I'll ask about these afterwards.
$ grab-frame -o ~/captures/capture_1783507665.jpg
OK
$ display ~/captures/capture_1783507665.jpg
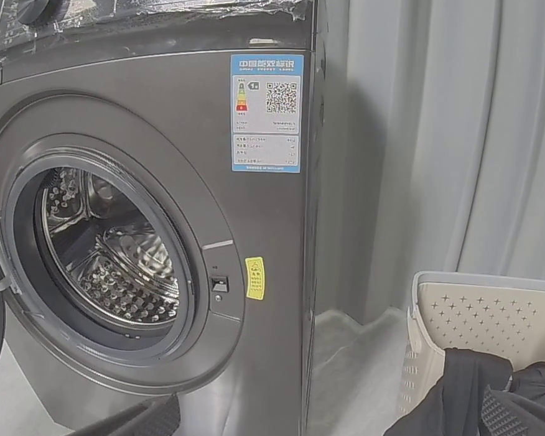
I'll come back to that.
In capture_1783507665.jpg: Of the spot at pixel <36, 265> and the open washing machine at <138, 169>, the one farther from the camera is the spot at pixel <36, 265>.
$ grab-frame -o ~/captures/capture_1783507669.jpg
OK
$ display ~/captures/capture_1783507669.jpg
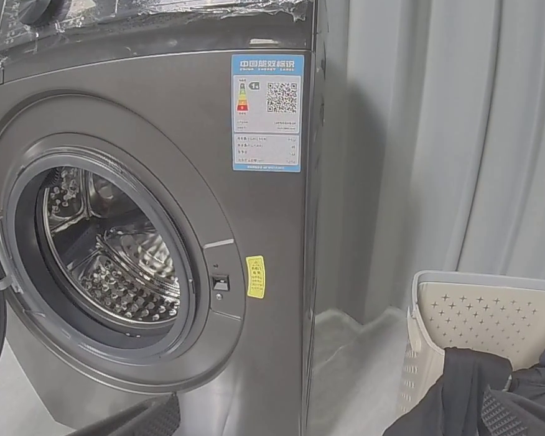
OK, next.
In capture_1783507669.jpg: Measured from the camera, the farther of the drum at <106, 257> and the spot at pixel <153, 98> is the drum at <106, 257>.
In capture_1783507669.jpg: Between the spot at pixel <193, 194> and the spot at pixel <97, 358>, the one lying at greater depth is the spot at pixel <97, 358>.
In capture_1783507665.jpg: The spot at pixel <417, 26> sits 64.1 centimetres from the camera.
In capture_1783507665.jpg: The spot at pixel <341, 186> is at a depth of 82.0 centimetres.
